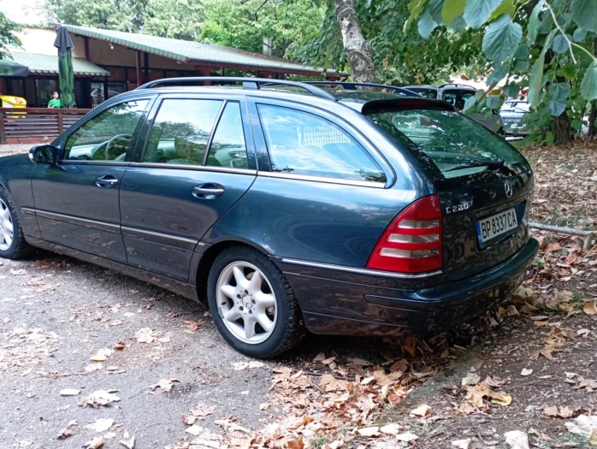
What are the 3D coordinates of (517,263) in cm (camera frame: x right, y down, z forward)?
(136, 24, 377)

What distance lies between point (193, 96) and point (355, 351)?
2107 millimetres

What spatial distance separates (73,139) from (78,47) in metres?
22.1

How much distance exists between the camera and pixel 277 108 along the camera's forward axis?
12.5ft

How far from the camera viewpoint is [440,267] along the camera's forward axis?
10.5 feet

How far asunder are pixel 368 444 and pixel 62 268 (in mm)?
3916

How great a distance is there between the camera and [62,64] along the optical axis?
18.1 metres

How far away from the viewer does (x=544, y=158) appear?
35.9 ft

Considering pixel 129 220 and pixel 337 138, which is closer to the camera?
pixel 337 138

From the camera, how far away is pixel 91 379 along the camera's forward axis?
3561 mm

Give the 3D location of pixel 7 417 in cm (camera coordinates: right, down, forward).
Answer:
(-153, 102, 313)

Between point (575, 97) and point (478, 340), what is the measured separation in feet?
17.3

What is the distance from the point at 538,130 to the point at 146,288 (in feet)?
29.1

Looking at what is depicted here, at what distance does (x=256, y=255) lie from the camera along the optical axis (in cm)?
369

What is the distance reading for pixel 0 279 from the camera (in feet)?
17.4

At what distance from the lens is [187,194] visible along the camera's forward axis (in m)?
3.99

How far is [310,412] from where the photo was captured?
3.24m

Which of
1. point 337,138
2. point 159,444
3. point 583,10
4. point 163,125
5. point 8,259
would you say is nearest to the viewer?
point 583,10

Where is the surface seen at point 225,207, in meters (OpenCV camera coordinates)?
(-0.46, -0.11, 3.78)

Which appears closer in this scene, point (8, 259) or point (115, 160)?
point (115, 160)

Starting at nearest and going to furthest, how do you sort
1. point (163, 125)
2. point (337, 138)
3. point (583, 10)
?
point (583, 10) < point (337, 138) < point (163, 125)

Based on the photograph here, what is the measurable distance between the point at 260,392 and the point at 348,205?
1.19 m
